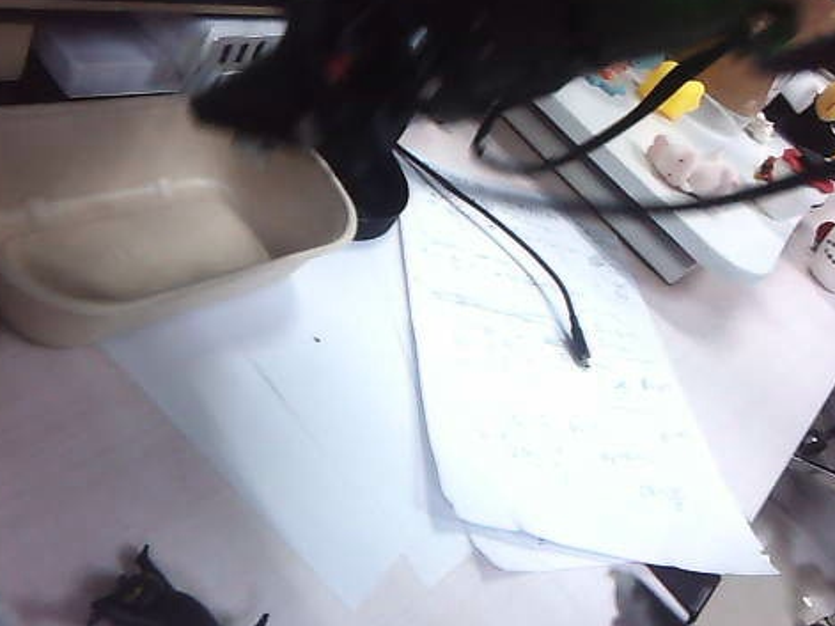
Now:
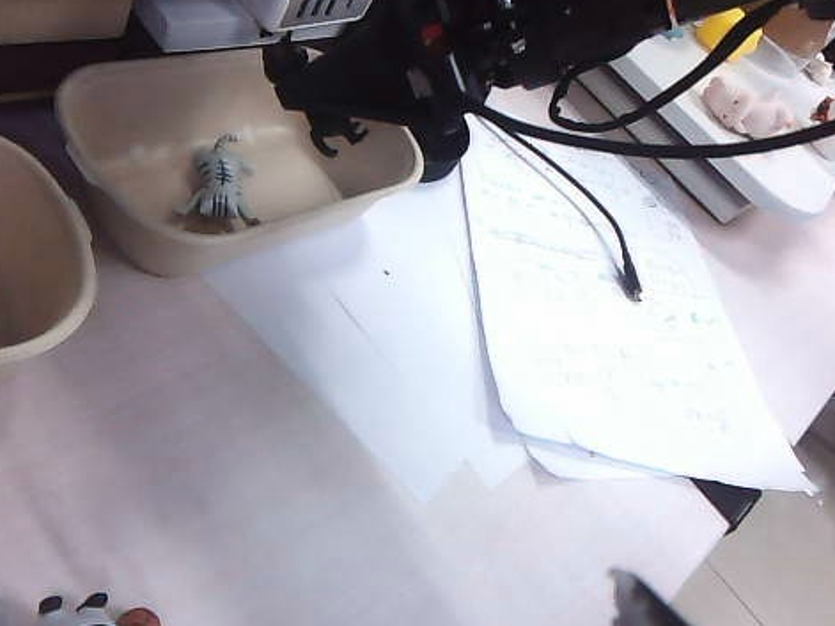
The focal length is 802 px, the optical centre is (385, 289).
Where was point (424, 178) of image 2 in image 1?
[359, 235]
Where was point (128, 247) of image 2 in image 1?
[14, 316]
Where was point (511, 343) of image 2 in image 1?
[453, 416]
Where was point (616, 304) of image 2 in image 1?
[563, 370]
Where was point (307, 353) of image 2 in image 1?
[223, 434]
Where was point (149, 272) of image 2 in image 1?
[40, 343]
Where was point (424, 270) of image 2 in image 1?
[359, 336]
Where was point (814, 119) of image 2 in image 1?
[758, 178]
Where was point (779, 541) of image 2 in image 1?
[728, 600]
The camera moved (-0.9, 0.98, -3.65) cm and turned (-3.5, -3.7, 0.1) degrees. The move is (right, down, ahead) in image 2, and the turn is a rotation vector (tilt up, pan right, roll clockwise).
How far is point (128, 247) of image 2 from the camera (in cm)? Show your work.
Same point in image 1: (14, 316)
Lens distortion: small
Corrected for the turn = (14, 316) rotated by (3.5, 3.7, -0.1) degrees = (75, 267)
Parallax in x = 75 - 128 = -53 px
Pixels from centre = 75 - 385 = -310 px
Depth = (focal length * move right - pixels from centre * move ahead) / parallax = (802 * (-0.9) - (-310) * (-3.65)) / (-53) = (-721.8 - 1131.5) / (-53) = -1853.3 / (-53) = 35.0 cm
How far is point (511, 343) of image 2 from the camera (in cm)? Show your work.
Same point in image 1: (453, 416)
Lens distortion: small
Corrected for the turn = (453, 416) rotated by (3.5, 3.7, -0.1) degrees = (505, 367)
Parallax in y = 367 - 343 = 24 px
Pixels from centre = 367 - 289 = 78 px
Depth = (focal length * move down - pixels from centre * move ahead) / parallax = (802 * 0.98 - 78 * (-3.65)) / 24 = (785.96 - (-284.7)) / 24 = 1070.66 / 24 = 44.6 cm
